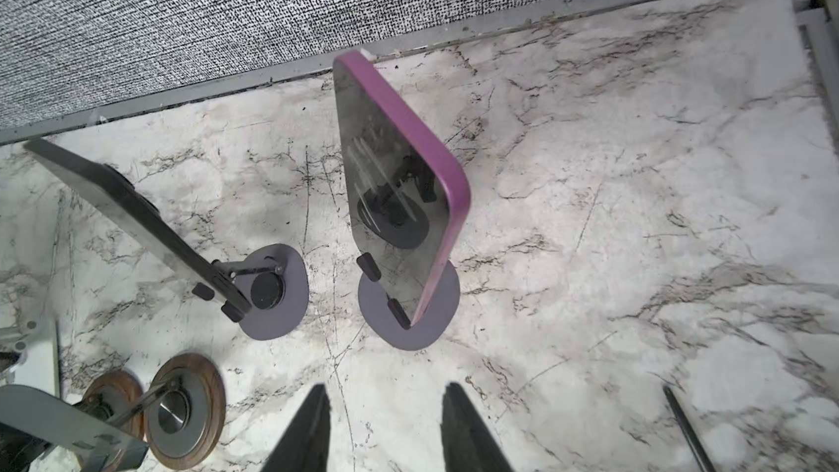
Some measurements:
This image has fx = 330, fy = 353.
Estimate the sideways and vertical offset of the purple-cased phone from the gripper's line of sight. Answer in metres. Number only. Count right and up as positive.
0.010, 0.041
The grey stand seen at 414,339 sideways from the fingers: how far, in metres? Number only. Use signs: + is right.
0.028
